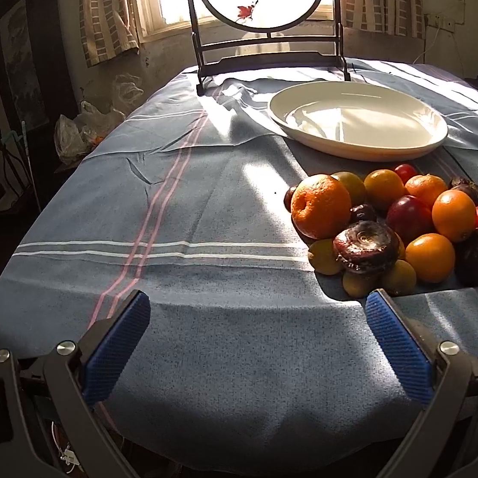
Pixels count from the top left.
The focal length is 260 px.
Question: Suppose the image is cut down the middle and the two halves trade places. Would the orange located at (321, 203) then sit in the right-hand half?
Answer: No.

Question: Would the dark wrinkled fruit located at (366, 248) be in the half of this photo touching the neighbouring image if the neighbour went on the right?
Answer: Yes.

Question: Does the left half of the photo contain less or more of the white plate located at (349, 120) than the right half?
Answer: Less.

